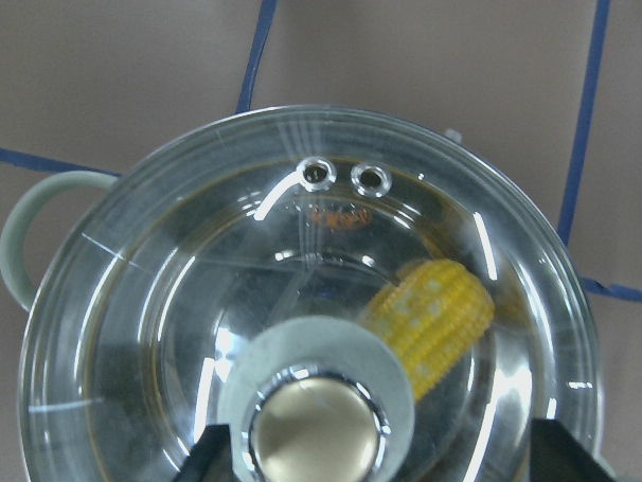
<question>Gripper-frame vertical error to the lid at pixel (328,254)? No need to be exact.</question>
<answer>Up 4 cm.</answer>
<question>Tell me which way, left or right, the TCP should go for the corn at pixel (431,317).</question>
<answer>Right.</answer>
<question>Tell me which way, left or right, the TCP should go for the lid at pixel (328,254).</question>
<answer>Left.</answer>
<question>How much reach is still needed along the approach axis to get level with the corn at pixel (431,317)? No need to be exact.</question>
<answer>9 cm.</answer>
